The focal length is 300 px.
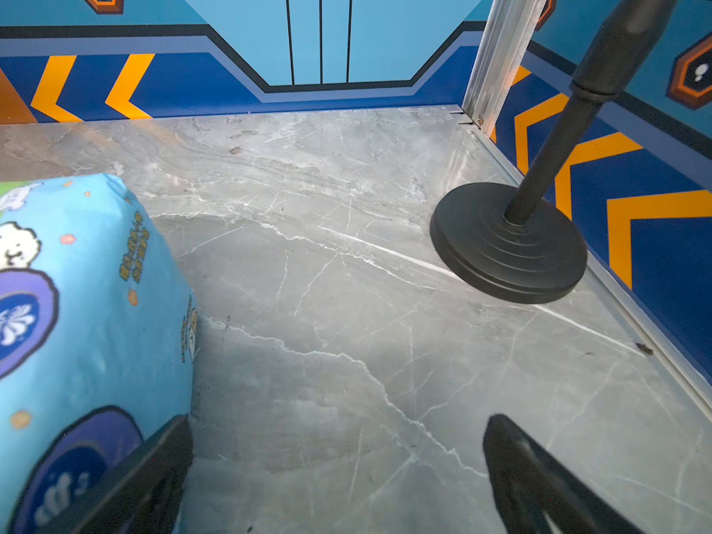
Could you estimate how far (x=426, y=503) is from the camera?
142mm

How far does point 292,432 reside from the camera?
0.507 feet

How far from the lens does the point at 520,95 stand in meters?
0.390

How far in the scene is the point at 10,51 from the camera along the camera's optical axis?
29.9 centimetres

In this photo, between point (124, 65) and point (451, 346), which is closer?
point (451, 346)

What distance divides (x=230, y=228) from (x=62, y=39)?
302mm

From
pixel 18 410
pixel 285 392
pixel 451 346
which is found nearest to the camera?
pixel 18 410

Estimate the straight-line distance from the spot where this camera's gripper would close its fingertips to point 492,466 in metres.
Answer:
0.050

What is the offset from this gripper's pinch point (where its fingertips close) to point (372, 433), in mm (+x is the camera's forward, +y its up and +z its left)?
(62, -32, -13)

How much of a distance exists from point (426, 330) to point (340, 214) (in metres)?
0.118

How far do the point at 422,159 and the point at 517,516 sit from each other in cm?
29.1

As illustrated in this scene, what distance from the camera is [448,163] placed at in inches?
12.57

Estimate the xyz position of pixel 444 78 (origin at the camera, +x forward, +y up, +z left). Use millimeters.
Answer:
(427, 248, -123)

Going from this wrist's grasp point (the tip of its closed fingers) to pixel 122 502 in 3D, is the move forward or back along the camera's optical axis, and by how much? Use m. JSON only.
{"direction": "back", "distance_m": 0.031}

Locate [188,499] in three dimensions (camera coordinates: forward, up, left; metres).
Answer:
(0.134, -0.099, 0.077)

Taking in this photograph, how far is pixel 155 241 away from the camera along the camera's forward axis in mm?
126

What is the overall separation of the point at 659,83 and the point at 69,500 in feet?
1.334

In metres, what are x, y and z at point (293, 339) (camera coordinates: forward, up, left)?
(0.186, -0.042, 0.040)

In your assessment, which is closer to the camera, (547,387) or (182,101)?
(547,387)

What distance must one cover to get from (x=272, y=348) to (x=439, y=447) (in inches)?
4.10

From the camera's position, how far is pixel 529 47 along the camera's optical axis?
1.216 feet

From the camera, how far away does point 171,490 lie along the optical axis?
0.274ft

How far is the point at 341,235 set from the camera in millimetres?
244

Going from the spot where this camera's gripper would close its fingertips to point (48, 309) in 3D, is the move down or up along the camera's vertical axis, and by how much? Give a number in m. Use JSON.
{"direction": "up", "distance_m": 0.039}

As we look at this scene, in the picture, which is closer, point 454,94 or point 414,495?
point 414,495

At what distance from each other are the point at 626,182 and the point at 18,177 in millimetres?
561

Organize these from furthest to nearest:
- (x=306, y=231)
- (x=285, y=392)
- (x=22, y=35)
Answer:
(x=22, y=35) → (x=306, y=231) → (x=285, y=392)
